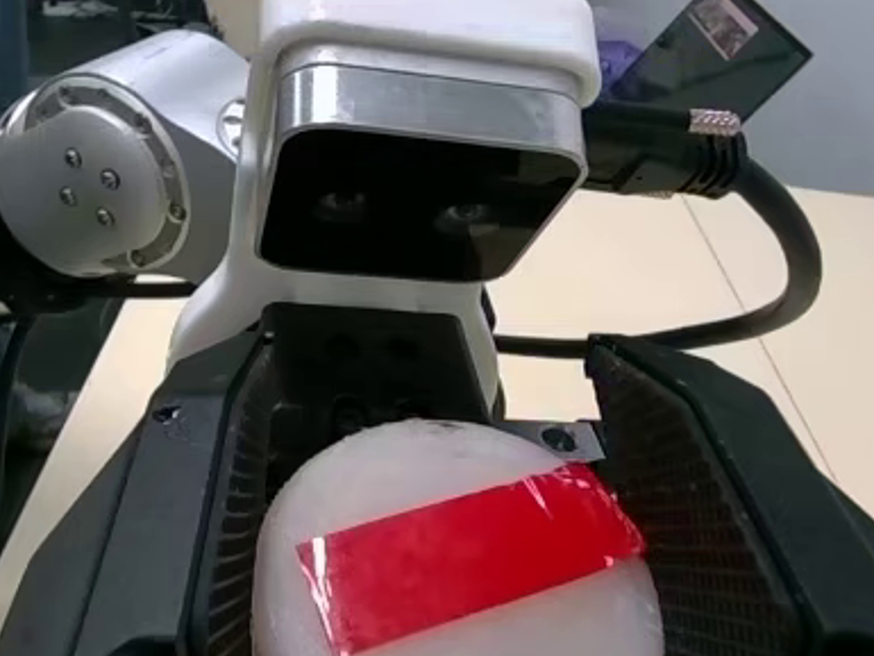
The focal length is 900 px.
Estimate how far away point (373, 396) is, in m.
0.130
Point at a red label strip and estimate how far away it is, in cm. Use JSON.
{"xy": [391, 577], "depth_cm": 7.9}
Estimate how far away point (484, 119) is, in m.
0.110
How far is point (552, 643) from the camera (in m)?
0.078
